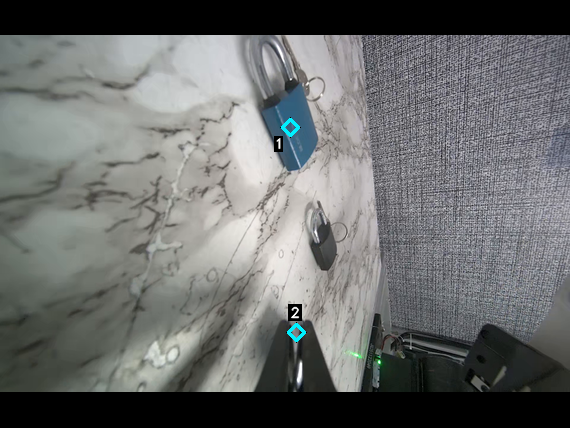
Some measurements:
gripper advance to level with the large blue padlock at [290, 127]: 6.9 cm
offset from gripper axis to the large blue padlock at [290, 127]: left 0.1 cm / up 7.9 cm
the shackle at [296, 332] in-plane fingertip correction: right 0.2 cm / up 0.9 cm
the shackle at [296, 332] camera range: 8.5 cm
